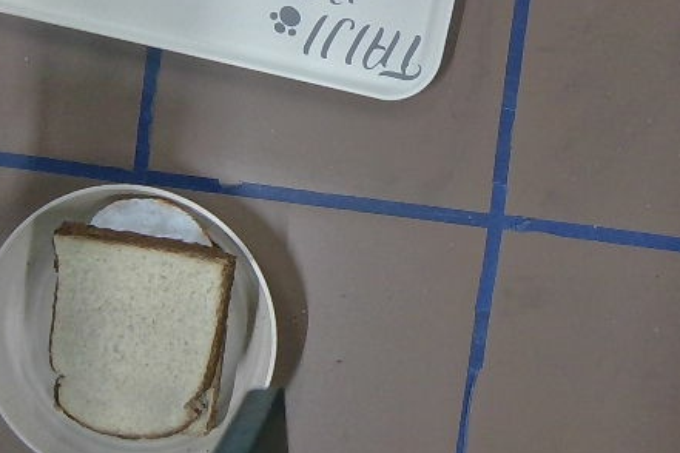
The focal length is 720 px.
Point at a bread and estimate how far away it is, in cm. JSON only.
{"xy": [141, 299], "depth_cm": 44.7}
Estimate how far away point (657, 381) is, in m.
0.487
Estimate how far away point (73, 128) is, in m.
0.491
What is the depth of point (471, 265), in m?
0.487
